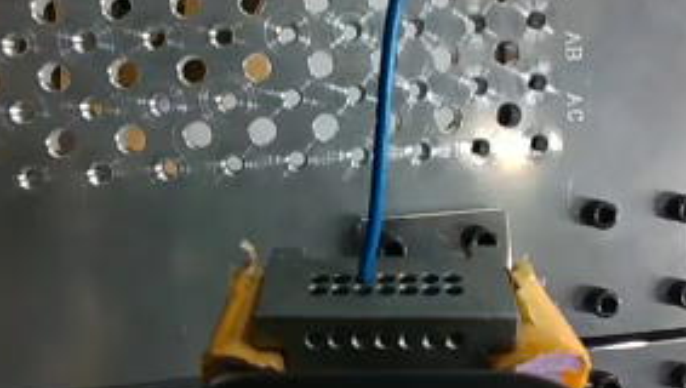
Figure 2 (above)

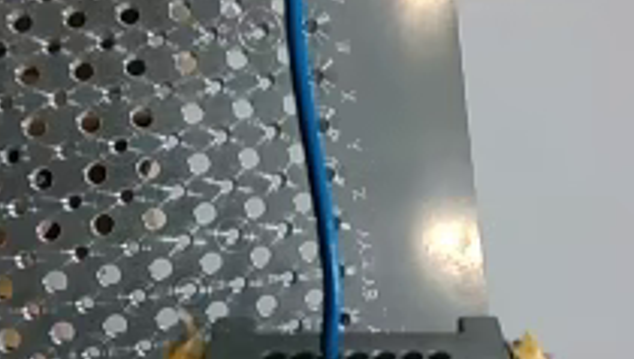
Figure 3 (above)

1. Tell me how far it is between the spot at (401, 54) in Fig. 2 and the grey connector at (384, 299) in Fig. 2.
It's about 130 millimeters.
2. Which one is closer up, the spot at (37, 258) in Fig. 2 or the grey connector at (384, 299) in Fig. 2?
The grey connector at (384, 299) in Fig. 2.
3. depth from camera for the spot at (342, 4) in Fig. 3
About 372 millimeters from the camera.
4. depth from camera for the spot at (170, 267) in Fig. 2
Somewhere near 232 millimeters.
